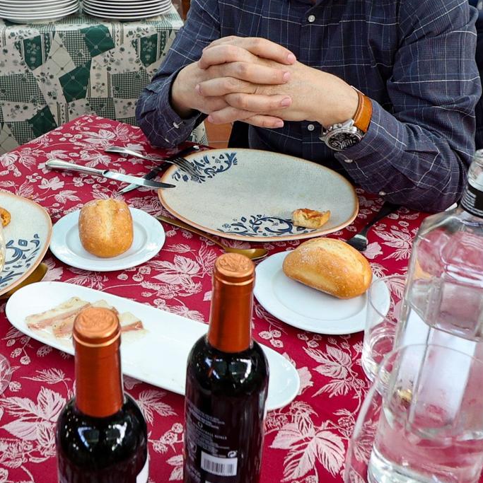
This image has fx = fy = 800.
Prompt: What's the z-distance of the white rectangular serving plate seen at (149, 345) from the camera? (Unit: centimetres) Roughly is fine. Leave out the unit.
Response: 75

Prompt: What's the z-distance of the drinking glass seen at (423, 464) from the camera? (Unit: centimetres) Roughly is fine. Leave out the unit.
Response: 58

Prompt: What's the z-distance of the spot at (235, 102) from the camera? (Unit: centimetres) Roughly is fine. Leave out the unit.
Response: 103

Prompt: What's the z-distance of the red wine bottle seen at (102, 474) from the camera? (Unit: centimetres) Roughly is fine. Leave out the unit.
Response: 49

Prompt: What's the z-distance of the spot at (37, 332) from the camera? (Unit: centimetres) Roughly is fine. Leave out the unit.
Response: 77

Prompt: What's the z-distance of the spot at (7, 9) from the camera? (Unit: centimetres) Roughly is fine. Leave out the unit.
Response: 208

